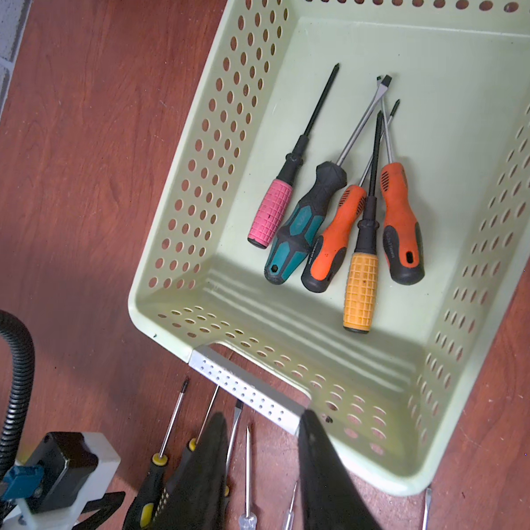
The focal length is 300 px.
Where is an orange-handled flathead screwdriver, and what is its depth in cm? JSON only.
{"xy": [401, 229], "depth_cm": 20.9}
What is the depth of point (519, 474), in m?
0.195
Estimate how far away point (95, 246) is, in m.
0.353
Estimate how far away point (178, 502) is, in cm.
6.1
